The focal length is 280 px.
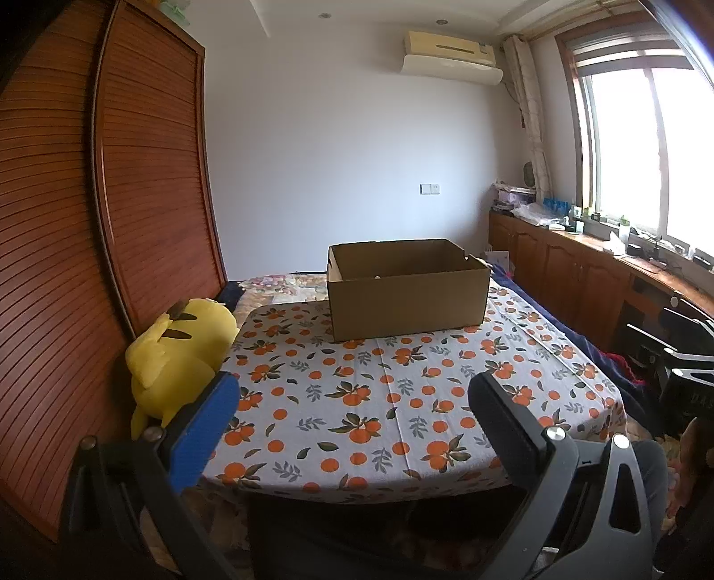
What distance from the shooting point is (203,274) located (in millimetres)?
1081

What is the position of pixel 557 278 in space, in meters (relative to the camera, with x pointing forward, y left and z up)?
(1.426, -1.314, 0.113)

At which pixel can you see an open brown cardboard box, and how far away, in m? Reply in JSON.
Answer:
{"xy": [404, 290], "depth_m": 0.461}

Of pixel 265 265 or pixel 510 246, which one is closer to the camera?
pixel 510 246

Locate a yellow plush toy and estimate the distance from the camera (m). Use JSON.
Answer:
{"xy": [178, 357], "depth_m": 0.554}

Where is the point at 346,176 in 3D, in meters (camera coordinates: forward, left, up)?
(2.019, 0.068, 0.941)

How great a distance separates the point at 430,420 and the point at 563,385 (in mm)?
235

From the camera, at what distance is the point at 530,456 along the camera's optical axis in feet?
0.192

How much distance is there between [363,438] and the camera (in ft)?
0.998

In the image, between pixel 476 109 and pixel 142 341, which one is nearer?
pixel 142 341

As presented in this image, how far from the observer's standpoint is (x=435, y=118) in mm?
1842

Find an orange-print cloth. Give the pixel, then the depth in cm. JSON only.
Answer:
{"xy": [401, 401], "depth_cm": 35.6}

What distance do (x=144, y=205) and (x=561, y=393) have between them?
1.135 m

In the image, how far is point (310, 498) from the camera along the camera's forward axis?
0.798 ft

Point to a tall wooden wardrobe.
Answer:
(89, 200)

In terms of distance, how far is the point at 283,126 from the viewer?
180.4cm

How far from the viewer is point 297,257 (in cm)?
226.6

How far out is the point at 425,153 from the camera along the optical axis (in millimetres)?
1968

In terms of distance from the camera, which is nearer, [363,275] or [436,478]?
[436,478]

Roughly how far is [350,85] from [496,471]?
2.369 m

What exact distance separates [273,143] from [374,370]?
6.749 ft
